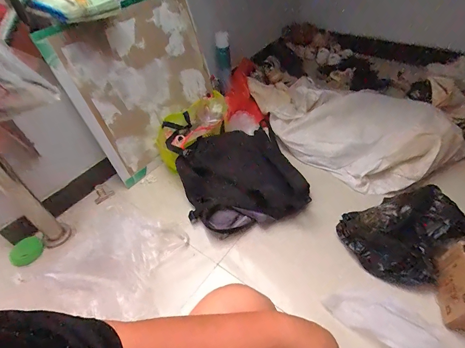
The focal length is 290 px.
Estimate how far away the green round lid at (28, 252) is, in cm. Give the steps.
Opposite edges: (10, 262), (42, 240)
Real span ≈ 13.1 cm
Span in the image = √((42 − 10)² + (262 − 240)²) = 39 px
Depth = focal length × real span ÷ span in the image = 290 × 13.1 ÷ 39 = 97.4 cm
